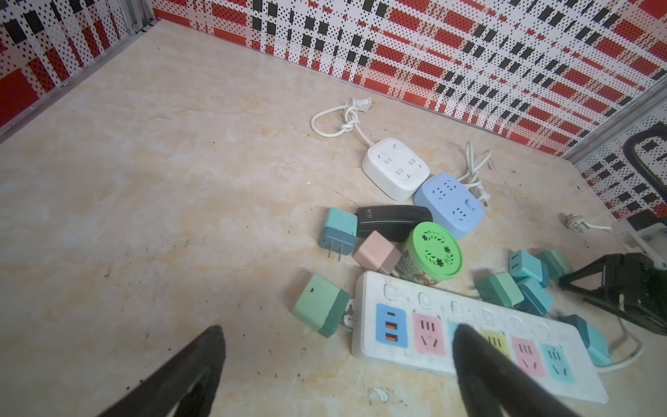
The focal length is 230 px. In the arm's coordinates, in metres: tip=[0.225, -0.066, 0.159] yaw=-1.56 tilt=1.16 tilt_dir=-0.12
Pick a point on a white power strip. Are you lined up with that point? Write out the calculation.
White power strip: at (408, 316)
Spot straight below the gripper: (286, 379)
Gap right in the image ~ 0.117 m
Gap up in the image ~ 0.050 m
Image right, in the arm's axes = (cos(yaw), sin(yaw)) = (cos(-1.56), sin(-1.56)) = (0.011, -1.000)
Image up, in the arm's axes = (-sin(yaw), cos(yaw)) = (1.000, 0.011)
Move = gap right * image right + gap up * image up = 0.117 * (0.011, -1.000) + 0.050 * (1.000, 0.011) = (0.051, -0.116) m
Goal = tip + move = (0.225, -0.066) + (0.051, -0.116) = (0.276, -0.182) m
Distance to move = sqrt(0.051**2 + (-0.116)**2) = 0.127 m
Lined up (within 0.02 m)? 0.127 >= 0.02, so no
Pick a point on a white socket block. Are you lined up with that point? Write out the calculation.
White socket block: at (392, 165)
Spot straight below the gripper: (286, 379)
Gap right in the image ~ 0.132 m
Gap up in the image ~ 0.265 m
Image right, in the arm's axes = (cos(yaw), sin(yaw)) = (cos(-1.56), sin(-1.56)) = (0.011, -1.000)
Image up, in the arm's axes = (-sin(yaw), cos(yaw)) = (1.000, 0.011)
Move = gap right * image right + gap up * image up = 0.132 * (0.011, -1.000) + 0.265 * (1.000, 0.011) = (0.266, -0.129) m
Goal = tip + move = (0.225, -0.066) + (0.266, -0.129) = (0.491, -0.195) m
Distance to move = sqrt(0.266**2 + (-0.129)**2) = 0.296 m
Lined up (within 0.02 m)? 0.296 >= 0.02, so no
